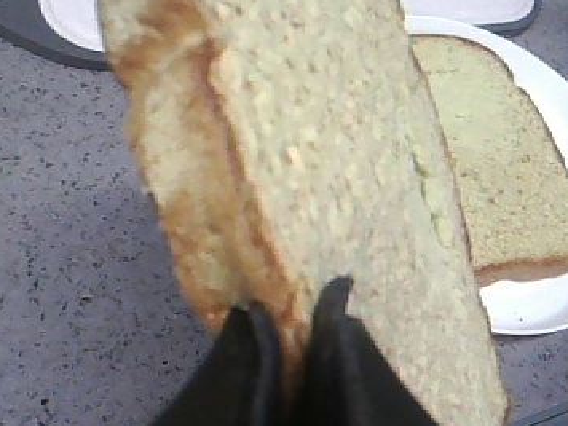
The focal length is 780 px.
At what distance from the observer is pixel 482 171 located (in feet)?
1.215

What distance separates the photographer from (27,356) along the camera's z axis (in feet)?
0.953

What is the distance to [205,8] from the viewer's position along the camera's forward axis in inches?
4.54

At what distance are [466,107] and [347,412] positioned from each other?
1.052 ft

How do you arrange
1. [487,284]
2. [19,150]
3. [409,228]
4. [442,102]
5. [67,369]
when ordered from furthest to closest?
[442,102], [487,284], [19,150], [67,369], [409,228]

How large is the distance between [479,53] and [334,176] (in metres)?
0.305

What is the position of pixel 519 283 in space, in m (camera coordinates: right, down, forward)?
(0.110, 0.033, 0.366)

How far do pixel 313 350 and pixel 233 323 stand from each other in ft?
0.041

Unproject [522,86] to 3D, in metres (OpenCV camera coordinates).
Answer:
(0.131, -0.069, 0.427)

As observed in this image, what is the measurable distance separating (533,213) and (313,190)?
0.863 ft

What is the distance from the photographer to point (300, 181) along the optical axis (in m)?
0.126

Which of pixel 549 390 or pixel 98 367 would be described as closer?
pixel 98 367

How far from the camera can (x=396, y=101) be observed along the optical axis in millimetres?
169

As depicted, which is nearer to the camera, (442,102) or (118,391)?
(118,391)

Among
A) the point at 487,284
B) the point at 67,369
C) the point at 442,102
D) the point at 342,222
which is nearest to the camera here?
the point at 342,222

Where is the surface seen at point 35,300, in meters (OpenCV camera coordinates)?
(-0.094, 0.033, 0.302)

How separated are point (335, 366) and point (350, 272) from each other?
0.035m

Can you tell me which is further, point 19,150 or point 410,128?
point 19,150

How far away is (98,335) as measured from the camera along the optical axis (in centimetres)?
30.2

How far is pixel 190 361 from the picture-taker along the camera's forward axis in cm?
30.8

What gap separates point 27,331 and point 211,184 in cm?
20.4

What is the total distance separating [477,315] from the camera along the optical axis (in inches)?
7.35

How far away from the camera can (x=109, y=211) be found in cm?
33.0
